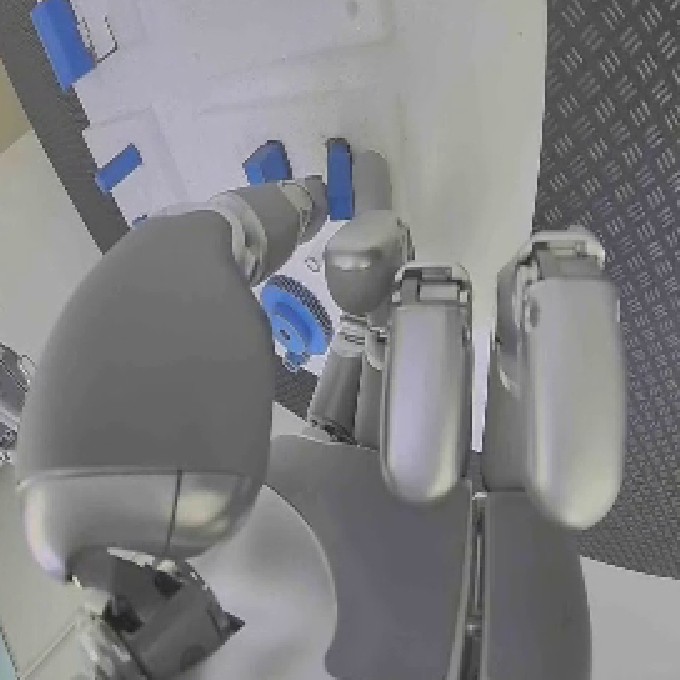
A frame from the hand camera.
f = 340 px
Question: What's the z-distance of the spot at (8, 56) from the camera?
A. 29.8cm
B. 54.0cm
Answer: A

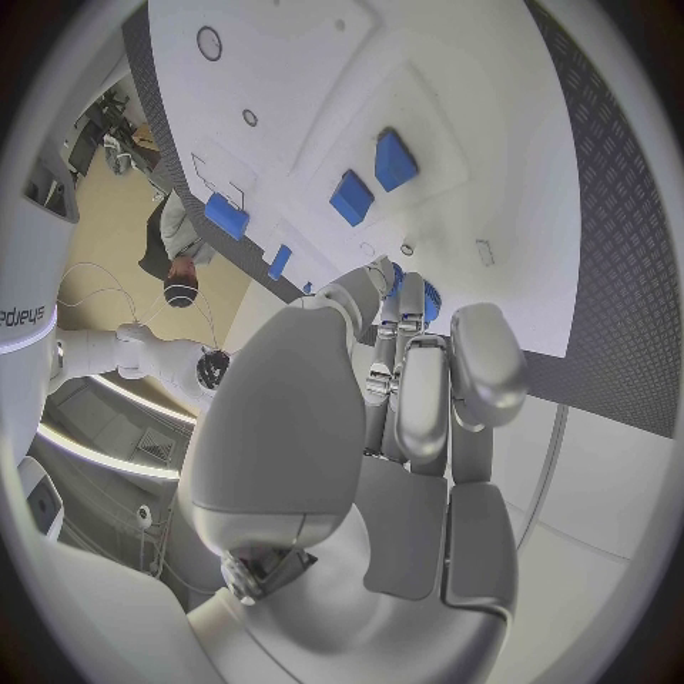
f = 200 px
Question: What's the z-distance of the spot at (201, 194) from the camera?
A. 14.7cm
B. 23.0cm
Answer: B

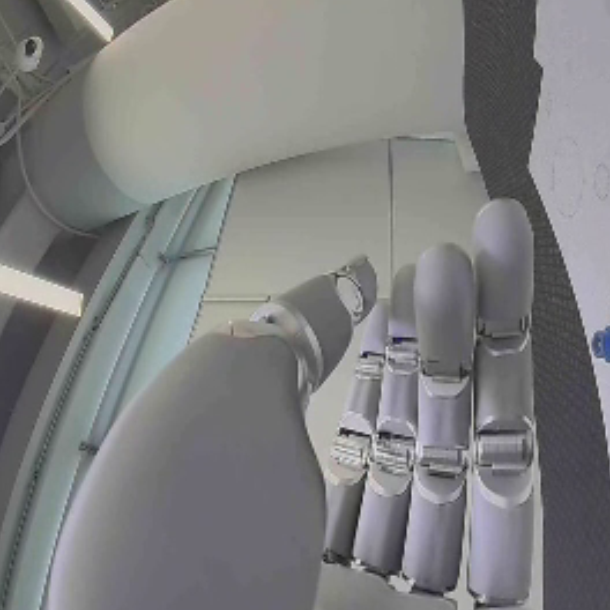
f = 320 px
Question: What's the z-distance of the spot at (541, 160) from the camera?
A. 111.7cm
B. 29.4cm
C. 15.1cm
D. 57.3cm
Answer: B

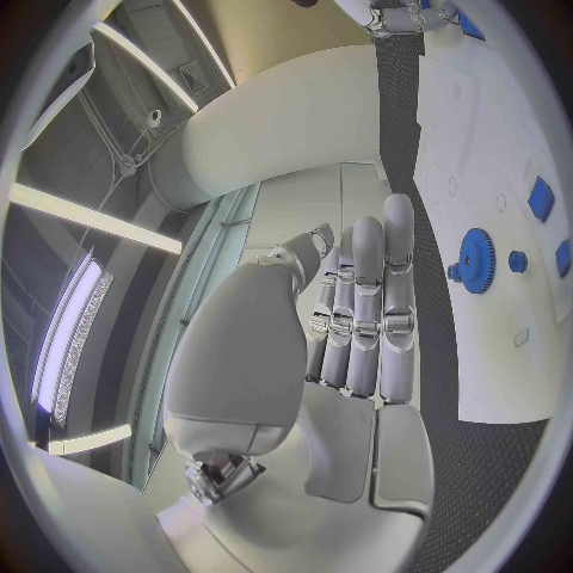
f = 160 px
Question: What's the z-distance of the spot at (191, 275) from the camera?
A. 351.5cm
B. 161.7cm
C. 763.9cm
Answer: B

